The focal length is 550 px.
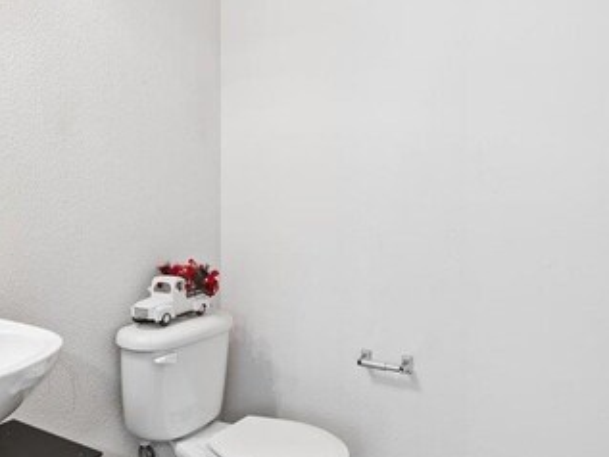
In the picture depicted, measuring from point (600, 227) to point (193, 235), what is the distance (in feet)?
4.27

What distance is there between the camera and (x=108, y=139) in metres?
1.66

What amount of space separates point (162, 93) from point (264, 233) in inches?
26.3

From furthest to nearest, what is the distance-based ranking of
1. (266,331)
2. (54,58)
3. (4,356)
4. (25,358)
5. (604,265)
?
(266,331) → (604,265) → (54,58) → (4,356) → (25,358)

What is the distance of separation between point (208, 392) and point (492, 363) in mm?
903

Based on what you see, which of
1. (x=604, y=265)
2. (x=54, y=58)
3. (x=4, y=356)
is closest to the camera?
(x=4, y=356)

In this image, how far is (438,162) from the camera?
188 centimetres

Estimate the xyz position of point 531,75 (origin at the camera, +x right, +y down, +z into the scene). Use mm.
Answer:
(657, -461, 1764)

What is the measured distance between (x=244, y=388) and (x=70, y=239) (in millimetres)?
1014

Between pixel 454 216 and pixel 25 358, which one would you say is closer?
pixel 25 358

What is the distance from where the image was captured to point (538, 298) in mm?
1781

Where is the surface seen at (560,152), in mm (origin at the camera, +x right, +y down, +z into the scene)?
(724, -226, 1747)

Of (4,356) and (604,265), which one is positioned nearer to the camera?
(4,356)

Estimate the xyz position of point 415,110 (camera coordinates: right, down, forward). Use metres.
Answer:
(0.35, -0.40, 1.91)

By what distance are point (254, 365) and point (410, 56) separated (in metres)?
1.28

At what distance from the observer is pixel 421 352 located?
6.30ft

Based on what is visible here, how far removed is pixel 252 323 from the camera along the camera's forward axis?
86.3 inches

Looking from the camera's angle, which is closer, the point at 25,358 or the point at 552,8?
the point at 25,358

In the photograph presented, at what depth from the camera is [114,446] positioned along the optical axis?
1.71m

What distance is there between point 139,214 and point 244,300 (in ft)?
2.00

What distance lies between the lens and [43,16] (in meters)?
1.41

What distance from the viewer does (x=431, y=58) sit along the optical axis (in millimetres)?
1876

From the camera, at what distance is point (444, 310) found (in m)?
1.89
